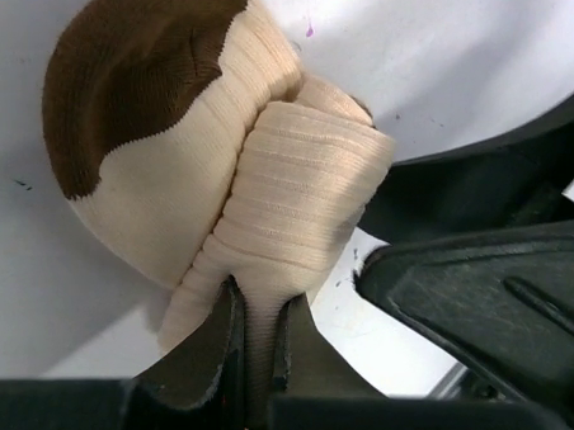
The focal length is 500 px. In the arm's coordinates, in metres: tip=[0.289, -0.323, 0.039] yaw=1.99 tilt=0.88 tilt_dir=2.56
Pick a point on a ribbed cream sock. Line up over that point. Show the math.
Ribbed cream sock: at (266, 183)
Where the gripper would land: (212, 263)
Error right in the picture ≈ -0.001 m
Error up in the picture ≈ 0.035 m
Picture right, in the arm's axes = (cos(yaw), sin(yaw)) = (cos(1.99), sin(1.99)) = (-0.407, 0.913)
Picture up, in the arm's axes = (-sin(yaw), cos(yaw)) = (-0.913, -0.407)
Move = error right × picture right + error up × picture up = -0.001 × (-0.407, 0.913) + 0.035 × (-0.913, -0.407) = (-0.032, -0.015) m
New position = tip + move = (0.289, -0.323) + (-0.032, -0.015) = (0.257, -0.338) m
Distance to move = √((-0.032)² + (-0.015)²) = 0.035 m
Lined up before moving (within 0.02 m)? 0.035 ≥ 0.02, so no
